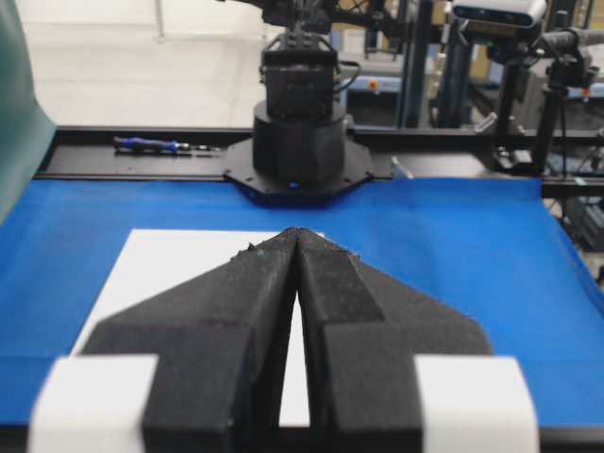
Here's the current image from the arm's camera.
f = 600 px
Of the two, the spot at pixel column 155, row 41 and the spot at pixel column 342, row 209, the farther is the spot at pixel column 155, row 41.
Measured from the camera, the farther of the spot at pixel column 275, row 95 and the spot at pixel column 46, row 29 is the spot at pixel column 46, row 29.
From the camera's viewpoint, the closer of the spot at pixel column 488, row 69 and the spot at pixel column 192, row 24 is the spot at pixel column 488, row 69.
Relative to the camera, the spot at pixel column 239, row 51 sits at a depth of 3.84 m.
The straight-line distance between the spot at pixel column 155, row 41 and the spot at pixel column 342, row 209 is 3.62 m.
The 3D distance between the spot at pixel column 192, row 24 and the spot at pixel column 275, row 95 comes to 3.55 m.
